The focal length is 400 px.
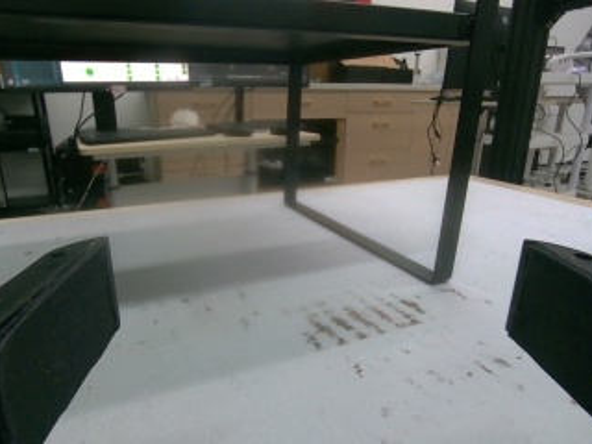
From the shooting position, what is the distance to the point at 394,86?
8.909ft

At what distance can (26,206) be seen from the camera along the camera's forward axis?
8.127 ft

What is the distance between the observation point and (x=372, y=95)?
2.68 metres

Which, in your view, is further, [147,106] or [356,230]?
[147,106]

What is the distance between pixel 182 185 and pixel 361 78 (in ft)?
5.52

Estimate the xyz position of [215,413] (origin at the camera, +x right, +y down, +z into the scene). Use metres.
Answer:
(-0.029, 0.070, 0.144)

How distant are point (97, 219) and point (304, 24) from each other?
27.9 centimetres

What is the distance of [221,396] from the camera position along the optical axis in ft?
0.50

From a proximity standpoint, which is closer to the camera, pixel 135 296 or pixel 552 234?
pixel 135 296

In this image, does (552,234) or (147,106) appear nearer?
(552,234)

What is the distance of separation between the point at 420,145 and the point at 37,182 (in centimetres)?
269.2

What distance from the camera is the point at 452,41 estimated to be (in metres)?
0.21

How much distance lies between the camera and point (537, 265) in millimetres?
86

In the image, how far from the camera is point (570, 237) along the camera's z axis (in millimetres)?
340

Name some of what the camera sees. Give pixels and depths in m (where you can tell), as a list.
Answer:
- black rack (452,167)
- white desk (248,278): 0.252 m

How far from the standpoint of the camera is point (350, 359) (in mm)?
177

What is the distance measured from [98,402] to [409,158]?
2.93 m

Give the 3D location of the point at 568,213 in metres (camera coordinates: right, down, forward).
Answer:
(0.265, -0.008, 0.407)
